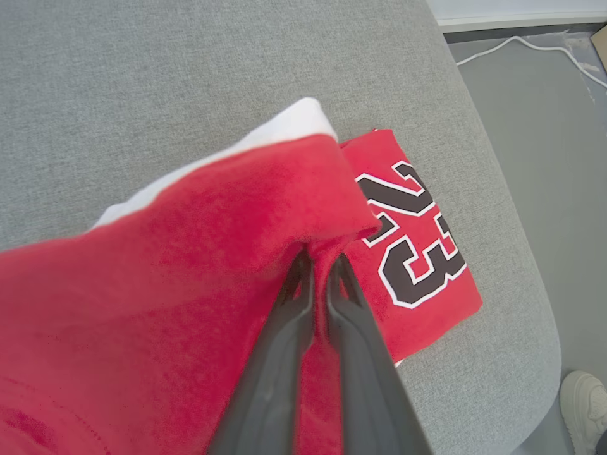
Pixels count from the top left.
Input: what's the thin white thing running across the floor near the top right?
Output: it looks like a white cable or cord.
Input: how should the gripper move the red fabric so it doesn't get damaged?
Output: lift it slowly, without yanking
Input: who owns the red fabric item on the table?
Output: i can't tell who owns it from the photo.
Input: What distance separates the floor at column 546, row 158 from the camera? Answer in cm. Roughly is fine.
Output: 67 cm
